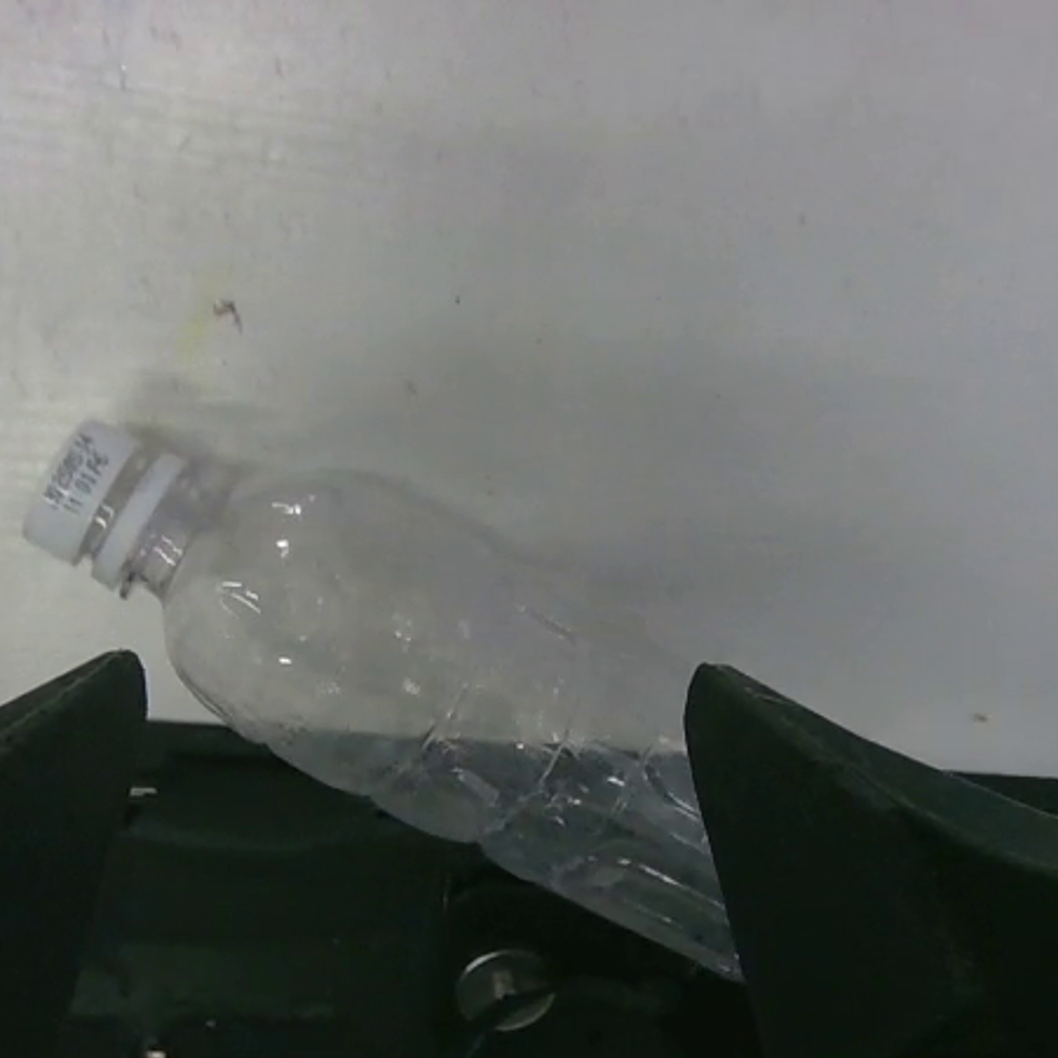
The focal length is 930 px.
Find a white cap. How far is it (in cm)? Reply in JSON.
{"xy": [97, 451], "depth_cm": 18.5}
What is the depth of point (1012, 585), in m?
0.253
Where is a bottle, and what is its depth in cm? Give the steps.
Position in the image: (357, 627)
Edge pixels: (358, 793), (486, 532)
Size in pixels = √((486 − 358)² + (793 − 532)²) = 291 px
Actual size ≈ 7.6 cm
Distance = focal length × actual size / size in pixels = 930 × 7.6 / 291 = 24.3 cm
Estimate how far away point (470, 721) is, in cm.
24.8
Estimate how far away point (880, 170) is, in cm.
21.4
